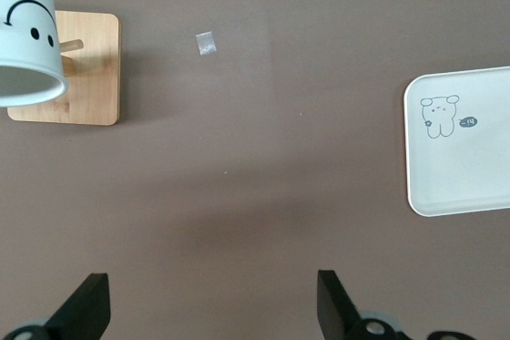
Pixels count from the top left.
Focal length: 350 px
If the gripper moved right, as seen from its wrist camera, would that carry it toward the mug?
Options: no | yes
no
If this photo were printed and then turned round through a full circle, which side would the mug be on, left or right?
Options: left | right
left
